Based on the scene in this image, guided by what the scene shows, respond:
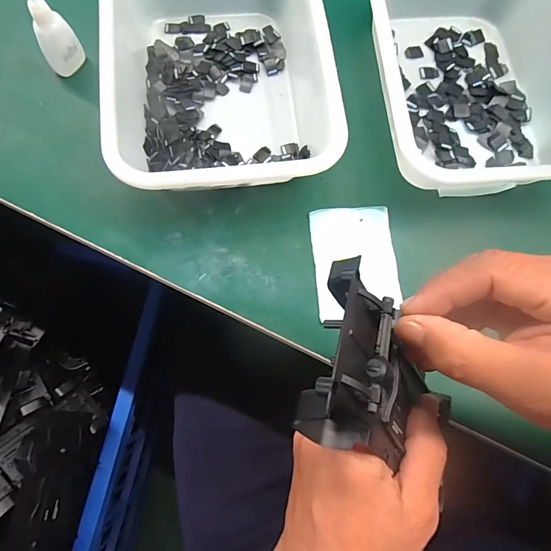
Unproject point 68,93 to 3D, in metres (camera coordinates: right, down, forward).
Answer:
(-0.202, -0.178, 0.348)

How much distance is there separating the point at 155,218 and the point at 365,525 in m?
0.264

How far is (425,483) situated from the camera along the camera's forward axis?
190 mm

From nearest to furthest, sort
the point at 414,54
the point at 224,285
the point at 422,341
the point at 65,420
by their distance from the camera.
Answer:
1. the point at 422,341
2. the point at 224,285
3. the point at 414,54
4. the point at 65,420

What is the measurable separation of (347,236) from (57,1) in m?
0.397

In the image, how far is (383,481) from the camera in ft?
0.578

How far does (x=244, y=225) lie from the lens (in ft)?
1.066

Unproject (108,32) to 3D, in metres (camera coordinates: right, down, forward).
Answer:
(-0.135, -0.197, 0.288)

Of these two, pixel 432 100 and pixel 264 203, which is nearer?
pixel 264 203

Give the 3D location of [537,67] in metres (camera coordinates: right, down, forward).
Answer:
(0.248, -0.199, 0.358)

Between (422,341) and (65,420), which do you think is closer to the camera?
(422,341)

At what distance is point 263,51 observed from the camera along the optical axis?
367 mm

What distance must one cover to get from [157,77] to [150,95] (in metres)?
0.020

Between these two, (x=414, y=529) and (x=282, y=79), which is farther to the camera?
(x=282, y=79)

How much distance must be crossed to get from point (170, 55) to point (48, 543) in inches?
22.34

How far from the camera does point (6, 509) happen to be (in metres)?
0.419

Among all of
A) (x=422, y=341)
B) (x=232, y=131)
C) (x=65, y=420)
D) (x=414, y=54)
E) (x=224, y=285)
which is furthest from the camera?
(x=65, y=420)

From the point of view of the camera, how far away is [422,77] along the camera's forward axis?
376 millimetres

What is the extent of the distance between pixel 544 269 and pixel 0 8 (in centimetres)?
52.7

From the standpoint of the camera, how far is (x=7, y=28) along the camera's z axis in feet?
1.185

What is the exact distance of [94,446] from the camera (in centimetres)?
52.8

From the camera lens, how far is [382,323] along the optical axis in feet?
0.544

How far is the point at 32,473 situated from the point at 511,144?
0.625 m
